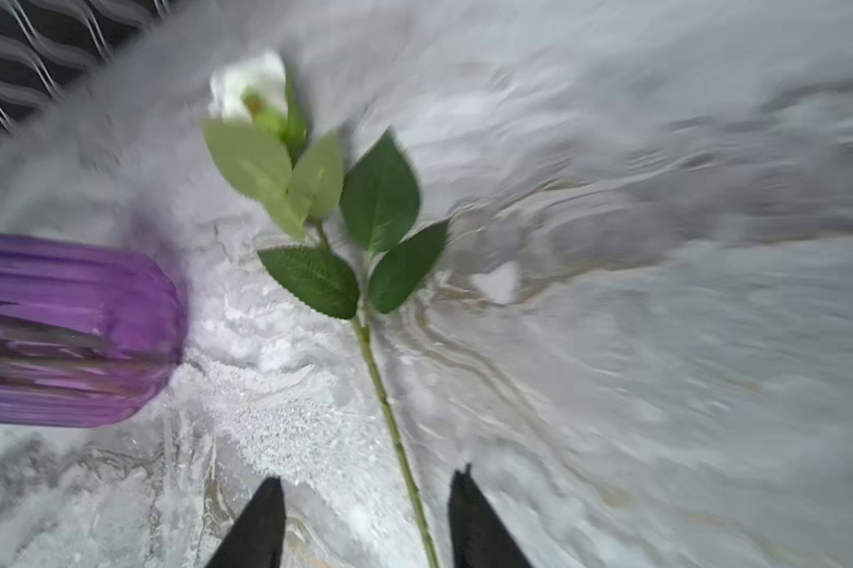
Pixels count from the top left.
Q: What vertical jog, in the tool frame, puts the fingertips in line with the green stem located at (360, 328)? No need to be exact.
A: Down by 3 cm
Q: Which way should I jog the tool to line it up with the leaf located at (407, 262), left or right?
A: Right
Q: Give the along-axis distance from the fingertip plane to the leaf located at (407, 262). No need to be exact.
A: 12 cm
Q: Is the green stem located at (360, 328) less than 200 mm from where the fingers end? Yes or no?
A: Yes
